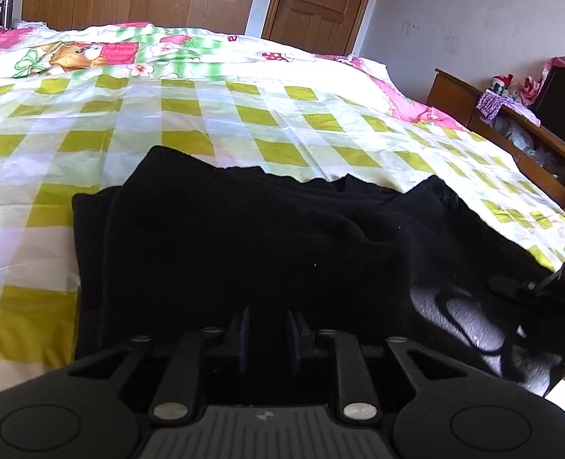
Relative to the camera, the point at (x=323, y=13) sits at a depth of 97.7 inches.
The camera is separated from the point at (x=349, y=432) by 2.1 inches.
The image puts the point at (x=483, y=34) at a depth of 60.3 inches.
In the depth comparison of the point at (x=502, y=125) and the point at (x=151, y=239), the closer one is the point at (x=151, y=239).
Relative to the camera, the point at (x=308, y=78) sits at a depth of 24.3 inches.
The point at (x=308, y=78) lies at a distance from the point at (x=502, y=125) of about 41.3 inches.
